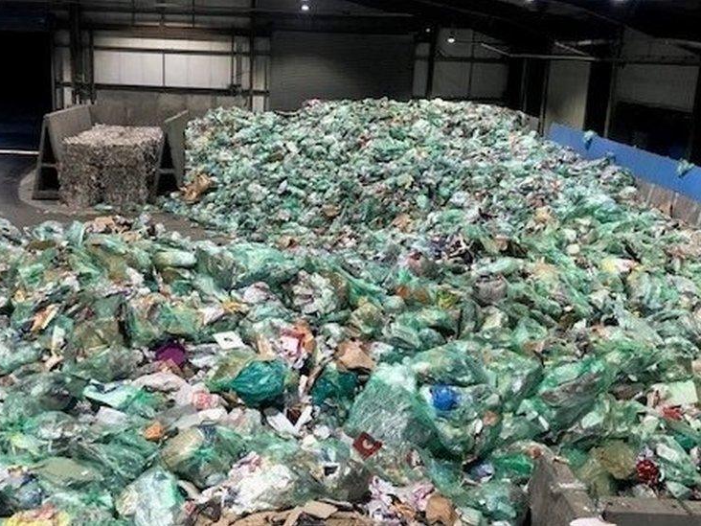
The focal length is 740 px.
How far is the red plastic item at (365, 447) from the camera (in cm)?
377.7
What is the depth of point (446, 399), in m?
4.133
